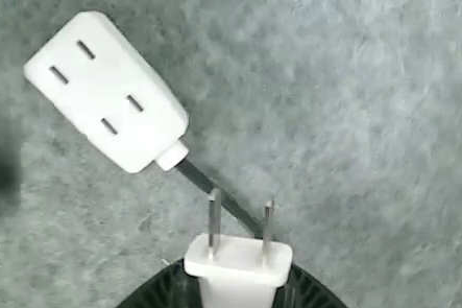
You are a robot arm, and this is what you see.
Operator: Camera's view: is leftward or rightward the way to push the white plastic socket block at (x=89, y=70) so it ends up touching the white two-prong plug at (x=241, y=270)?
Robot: rightward
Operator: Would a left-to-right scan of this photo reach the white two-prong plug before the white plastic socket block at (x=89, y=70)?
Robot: no
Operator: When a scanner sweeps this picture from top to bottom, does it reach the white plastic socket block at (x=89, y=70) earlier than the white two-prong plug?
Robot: yes
